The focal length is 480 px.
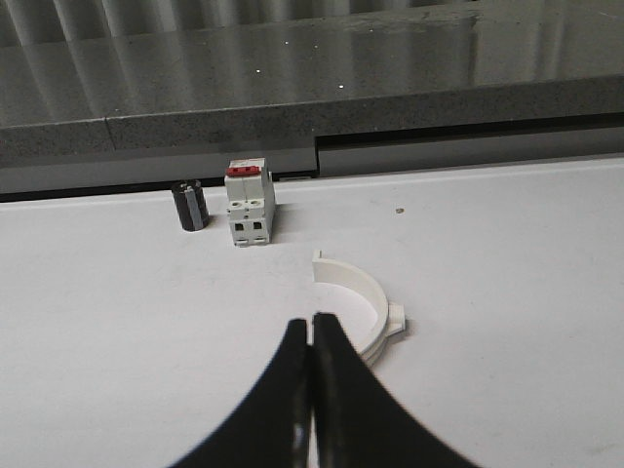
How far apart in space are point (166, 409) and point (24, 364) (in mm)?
129

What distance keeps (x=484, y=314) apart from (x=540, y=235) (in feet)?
0.40

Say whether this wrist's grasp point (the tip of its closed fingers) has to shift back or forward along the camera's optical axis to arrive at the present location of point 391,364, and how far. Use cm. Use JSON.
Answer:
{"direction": "forward", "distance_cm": 20.7}

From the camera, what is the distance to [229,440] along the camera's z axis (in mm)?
67

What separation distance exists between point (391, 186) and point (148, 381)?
1.067 feet

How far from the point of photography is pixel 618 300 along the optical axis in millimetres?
352

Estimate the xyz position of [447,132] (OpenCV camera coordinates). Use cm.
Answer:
(15.8, -10.4, 55.1)

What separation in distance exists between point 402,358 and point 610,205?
11.15 inches

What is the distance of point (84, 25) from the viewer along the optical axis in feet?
3.52

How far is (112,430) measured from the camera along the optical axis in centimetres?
30.2

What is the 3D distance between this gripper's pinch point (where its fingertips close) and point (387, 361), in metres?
0.23

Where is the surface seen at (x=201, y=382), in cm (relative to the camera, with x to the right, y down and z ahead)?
(-7.3, 10.8, 32.7)

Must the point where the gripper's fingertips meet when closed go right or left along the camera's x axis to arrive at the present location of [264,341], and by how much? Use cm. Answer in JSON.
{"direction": "left", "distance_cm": 3.5}

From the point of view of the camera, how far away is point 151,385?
329 mm

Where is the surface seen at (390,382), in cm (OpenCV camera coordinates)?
(5.3, 10.3, 31.1)

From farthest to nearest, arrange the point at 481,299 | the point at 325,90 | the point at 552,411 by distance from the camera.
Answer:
the point at 325,90
the point at 481,299
the point at 552,411

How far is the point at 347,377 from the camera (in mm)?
84

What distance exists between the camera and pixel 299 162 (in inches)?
22.47

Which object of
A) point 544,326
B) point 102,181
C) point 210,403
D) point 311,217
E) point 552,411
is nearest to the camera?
point 552,411

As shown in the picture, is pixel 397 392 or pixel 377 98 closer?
pixel 397 392

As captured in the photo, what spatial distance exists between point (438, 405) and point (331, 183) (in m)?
0.31

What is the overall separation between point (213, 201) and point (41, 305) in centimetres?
20.4

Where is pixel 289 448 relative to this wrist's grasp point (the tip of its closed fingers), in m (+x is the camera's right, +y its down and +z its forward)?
(-0.006, -0.002, -0.052)

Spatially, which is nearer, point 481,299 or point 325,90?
point 481,299

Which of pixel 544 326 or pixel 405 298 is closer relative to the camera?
pixel 544 326

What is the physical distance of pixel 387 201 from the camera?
512 mm

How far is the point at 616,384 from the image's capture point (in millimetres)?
292
